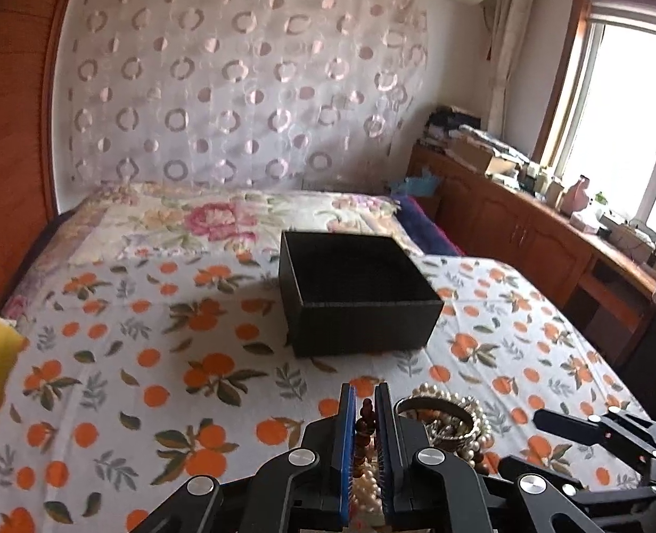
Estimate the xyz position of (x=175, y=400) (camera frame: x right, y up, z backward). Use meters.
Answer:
(-0.116, -0.094, -0.210)

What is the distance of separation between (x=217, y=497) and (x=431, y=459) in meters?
0.054

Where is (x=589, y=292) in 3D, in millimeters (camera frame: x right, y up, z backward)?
(1061, -67, -1028)

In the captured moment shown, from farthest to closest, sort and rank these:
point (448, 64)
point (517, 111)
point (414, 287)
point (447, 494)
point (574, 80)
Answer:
point (448, 64)
point (517, 111)
point (574, 80)
point (414, 287)
point (447, 494)

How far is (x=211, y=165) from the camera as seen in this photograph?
191.4 cm

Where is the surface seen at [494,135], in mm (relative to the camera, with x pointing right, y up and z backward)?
(1085, 928, -1888)

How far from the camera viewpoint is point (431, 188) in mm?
1929

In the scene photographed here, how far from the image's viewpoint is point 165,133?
171.0 cm

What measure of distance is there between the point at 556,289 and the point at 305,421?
1.416 metres

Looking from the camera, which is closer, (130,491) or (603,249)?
(130,491)

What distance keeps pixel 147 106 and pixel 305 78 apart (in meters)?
0.969

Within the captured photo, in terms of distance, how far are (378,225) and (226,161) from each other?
1.189 meters

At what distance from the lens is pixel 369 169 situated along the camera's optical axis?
7.205 ft

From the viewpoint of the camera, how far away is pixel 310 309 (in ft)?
0.786

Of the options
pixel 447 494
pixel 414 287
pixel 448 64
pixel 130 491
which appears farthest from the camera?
pixel 448 64

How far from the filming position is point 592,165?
140.1 cm

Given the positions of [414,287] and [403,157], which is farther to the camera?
[403,157]

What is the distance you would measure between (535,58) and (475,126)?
2.293 feet

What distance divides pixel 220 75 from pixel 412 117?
1.297m

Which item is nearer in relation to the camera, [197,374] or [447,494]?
[447,494]

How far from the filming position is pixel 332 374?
0.842ft

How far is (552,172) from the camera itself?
162.3cm

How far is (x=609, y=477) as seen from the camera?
167 mm
